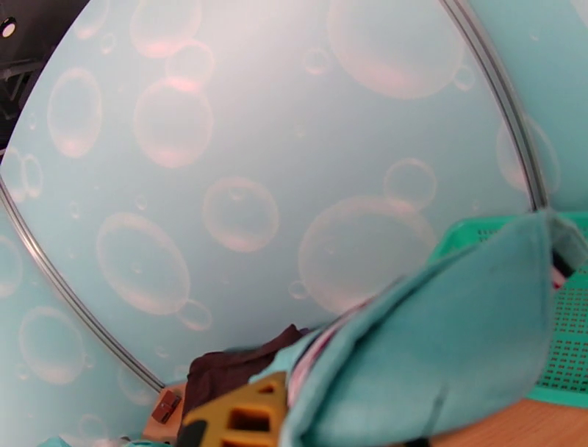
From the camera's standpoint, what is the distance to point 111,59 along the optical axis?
0.463 m

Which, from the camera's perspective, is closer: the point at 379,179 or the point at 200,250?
the point at 379,179

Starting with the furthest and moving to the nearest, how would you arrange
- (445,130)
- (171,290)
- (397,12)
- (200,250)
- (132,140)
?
(171,290) > (200,250) > (132,140) > (445,130) > (397,12)

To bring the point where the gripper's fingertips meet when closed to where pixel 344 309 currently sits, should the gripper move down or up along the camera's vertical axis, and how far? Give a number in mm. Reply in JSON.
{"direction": "down", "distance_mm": 119}

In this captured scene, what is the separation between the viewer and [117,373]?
2.544ft

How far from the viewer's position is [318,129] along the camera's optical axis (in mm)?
502

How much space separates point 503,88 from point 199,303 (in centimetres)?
78.1

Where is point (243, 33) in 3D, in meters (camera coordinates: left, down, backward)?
(0.100, -0.337, -0.439)

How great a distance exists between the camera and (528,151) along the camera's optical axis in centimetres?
44.2

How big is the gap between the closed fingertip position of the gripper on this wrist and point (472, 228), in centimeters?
44.0

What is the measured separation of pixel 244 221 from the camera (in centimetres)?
58.8

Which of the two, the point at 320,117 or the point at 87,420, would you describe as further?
the point at 87,420

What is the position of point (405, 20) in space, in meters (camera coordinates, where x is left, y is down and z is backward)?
(-0.173, -0.353, -0.401)

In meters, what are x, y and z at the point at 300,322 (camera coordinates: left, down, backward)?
(0.004, 0.205, -0.678)

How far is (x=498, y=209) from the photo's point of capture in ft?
1.712

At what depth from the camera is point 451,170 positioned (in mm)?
505

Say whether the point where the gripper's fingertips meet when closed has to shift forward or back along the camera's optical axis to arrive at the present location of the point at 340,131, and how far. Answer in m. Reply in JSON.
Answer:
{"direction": "forward", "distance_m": 0.410}

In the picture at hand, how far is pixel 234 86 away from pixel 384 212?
1.148 ft

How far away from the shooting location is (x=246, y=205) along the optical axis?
57.5 centimetres

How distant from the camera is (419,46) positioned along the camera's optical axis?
0.418m

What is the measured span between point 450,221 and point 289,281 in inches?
13.56

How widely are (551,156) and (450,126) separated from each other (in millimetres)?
204

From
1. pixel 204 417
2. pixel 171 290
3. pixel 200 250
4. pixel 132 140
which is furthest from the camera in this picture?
pixel 171 290

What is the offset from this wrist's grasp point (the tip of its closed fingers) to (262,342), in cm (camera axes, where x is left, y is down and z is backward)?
(9.8, 22.4, -63.0)

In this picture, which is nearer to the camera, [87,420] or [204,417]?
[204,417]

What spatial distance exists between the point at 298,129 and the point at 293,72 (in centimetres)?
10.0

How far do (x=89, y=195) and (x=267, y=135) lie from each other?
1.530 ft
